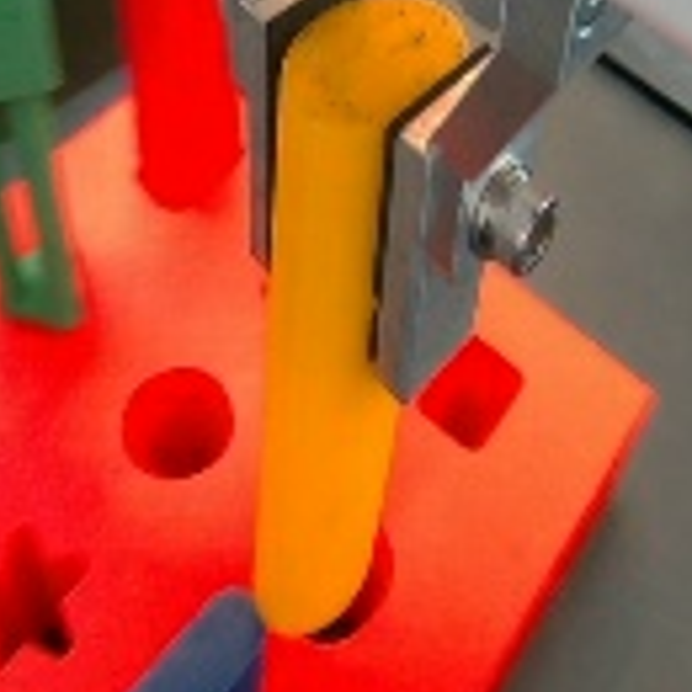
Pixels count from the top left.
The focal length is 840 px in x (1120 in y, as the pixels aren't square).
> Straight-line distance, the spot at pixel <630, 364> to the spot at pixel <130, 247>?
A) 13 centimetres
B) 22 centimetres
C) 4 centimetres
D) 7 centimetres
B
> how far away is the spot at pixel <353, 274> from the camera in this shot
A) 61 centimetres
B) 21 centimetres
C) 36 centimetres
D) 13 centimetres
D
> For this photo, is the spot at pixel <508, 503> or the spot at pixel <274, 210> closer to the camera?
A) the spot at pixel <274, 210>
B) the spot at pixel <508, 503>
A
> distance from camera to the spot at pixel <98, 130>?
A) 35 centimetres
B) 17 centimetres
A
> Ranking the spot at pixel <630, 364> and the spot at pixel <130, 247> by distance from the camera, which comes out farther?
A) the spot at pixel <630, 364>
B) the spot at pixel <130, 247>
A
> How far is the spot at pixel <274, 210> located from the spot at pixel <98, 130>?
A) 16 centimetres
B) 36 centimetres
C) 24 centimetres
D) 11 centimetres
C
